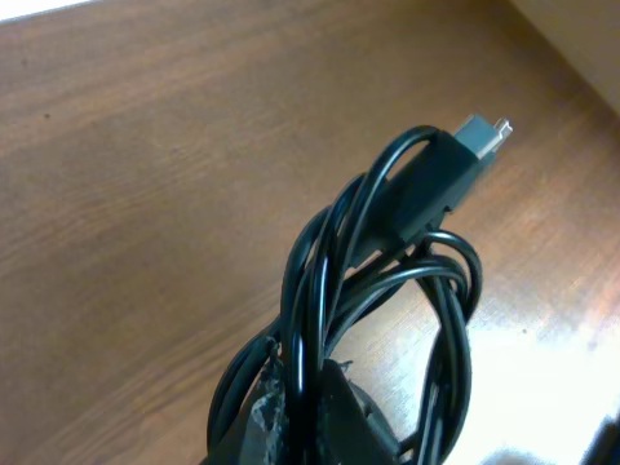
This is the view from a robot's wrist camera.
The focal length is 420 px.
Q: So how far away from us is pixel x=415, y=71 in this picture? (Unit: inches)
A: 23.5
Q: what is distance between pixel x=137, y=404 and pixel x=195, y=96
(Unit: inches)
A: 12.5
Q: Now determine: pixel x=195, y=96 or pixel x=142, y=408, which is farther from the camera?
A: pixel x=195, y=96
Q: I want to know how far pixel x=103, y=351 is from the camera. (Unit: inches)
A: 13.3
